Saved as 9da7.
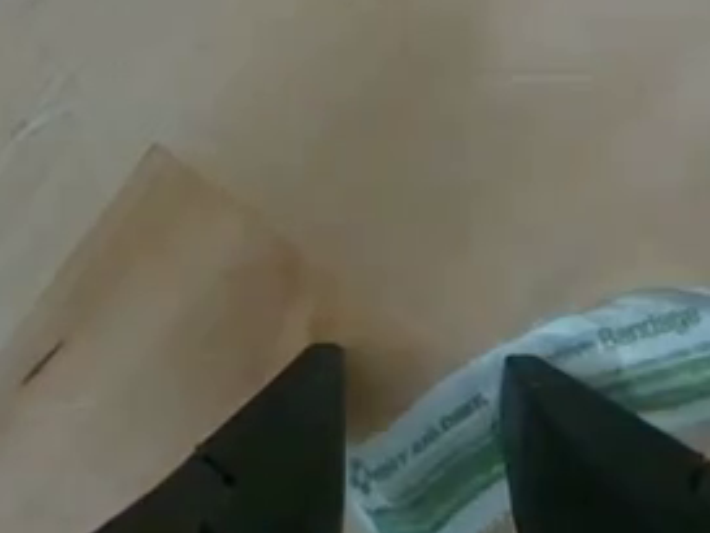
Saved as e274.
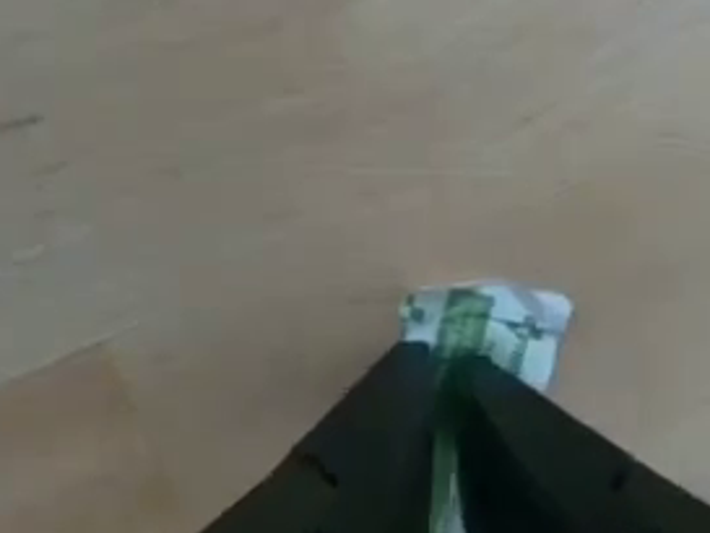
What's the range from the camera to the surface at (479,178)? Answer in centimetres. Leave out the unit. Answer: 7.3
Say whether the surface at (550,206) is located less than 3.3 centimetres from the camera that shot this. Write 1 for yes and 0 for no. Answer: 0
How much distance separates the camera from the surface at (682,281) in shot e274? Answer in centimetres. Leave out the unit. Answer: 7.9
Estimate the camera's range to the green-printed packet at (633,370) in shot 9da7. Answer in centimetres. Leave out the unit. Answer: 11.2
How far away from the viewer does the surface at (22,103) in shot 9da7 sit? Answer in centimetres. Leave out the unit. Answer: 10.4
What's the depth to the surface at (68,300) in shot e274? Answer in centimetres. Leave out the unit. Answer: 7.4
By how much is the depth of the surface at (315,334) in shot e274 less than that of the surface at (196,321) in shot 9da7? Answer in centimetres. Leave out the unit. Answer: 3.6
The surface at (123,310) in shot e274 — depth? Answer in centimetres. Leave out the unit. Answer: 7.5
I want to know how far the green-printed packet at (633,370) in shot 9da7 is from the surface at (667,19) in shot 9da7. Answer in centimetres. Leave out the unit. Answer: 4.5
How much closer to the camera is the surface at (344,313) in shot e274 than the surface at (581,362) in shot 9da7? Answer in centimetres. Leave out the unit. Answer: 3.6
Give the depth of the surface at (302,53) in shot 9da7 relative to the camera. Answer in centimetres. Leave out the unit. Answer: 10.2
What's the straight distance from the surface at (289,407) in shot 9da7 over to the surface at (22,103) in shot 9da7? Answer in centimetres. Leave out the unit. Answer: 5.2
